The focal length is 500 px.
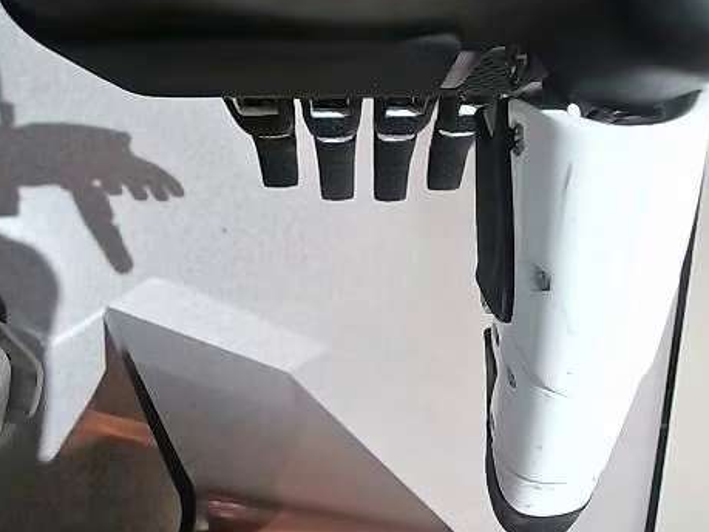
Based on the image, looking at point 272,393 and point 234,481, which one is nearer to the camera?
point 234,481

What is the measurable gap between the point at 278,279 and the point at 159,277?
0.559 feet

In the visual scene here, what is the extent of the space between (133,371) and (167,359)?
0.08m

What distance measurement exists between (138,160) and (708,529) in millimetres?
1872

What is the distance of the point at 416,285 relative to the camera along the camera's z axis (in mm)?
924

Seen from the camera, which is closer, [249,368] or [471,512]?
[249,368]

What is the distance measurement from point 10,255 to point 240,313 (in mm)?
277

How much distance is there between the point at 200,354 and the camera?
59.9 cm

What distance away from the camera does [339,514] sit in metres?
0.38

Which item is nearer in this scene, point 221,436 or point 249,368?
point 221,436

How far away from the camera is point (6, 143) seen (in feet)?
1.71

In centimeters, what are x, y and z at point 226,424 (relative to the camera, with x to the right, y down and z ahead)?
(-10.5, 13.0, 42.6)

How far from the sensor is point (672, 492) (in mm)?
1618

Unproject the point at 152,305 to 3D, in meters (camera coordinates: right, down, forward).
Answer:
(-0.249, 0.048, 0.630)

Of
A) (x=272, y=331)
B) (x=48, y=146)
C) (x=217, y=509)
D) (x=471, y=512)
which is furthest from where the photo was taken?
(x=471, y=512)

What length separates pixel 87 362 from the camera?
0.59m

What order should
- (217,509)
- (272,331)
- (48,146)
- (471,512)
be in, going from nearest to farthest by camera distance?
(217,509) < (48,146) < (272,331) < (471,512)

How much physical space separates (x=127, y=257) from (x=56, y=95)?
0.19 meters

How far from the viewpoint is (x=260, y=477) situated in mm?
358

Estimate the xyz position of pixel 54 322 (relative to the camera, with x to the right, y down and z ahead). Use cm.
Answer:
(-32.8, 6.1, 56.4)

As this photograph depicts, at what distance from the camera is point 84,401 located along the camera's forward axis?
59.1 centimetres

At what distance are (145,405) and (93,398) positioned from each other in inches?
10.21

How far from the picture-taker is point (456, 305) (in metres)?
1.00
